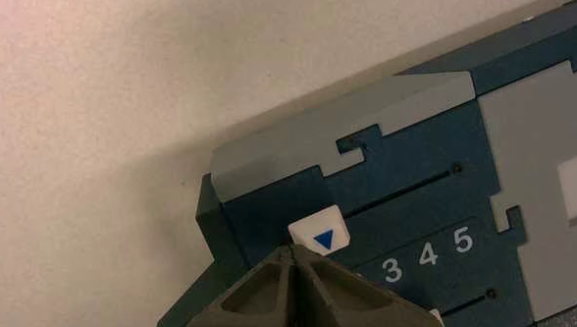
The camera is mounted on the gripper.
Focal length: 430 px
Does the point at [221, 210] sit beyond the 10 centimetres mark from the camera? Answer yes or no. Yes
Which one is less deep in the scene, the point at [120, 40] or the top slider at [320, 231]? Going with the top slider at [320, 231].
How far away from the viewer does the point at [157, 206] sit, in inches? Depth: 9.1 inches.
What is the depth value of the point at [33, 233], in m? Around 0.223 metres.
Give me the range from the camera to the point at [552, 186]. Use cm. Roughly 17.0 centimetres from the viewpoint.
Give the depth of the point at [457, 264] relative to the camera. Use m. The camera is 0.168 metres from the point at [457, 264].
